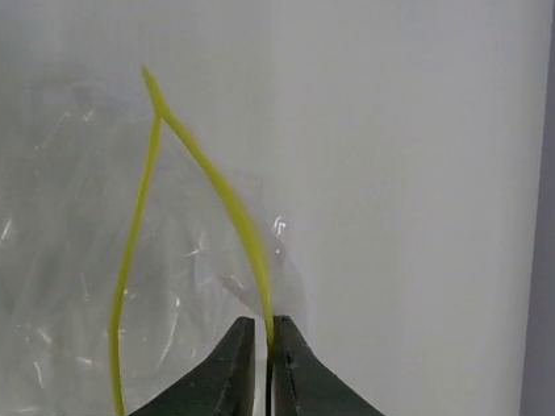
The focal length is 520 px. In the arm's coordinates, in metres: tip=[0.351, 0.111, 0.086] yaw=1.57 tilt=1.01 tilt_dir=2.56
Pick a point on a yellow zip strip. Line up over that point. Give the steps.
Yellow zip strip: pixel (243, 224)
Going straight down, the gripper lands at: (148, 295)
Offset right in the picture ≈ 0.045 m
Offset up in the picture ≈ 0.028 m
Picture right, in the arm's axes = (cos(yaw), sin(yaw)) = (cos(1.57), sin(1.57)) = (0.001, 1.000)
Picture up, in the arm's axes = (-sin(yaw), cos(yaw)) = (-1.000, 0.001)
Move = offset right · picture right + offset up · picture up = 0.045 · (0.001, 1.000) + 0.028 · (-1.000, 0.001) = (-0.028, 0.045) m
Target = tip + move = (0.351, 0.111) + (-0.028, 0.045) = (0.323, 0.156) m
Distance to move = √((-0.028)² + 0.045²) = 0.053 m
Lined up before the move (within 0.02 m)? 0.053 ≥ 0.02, so no
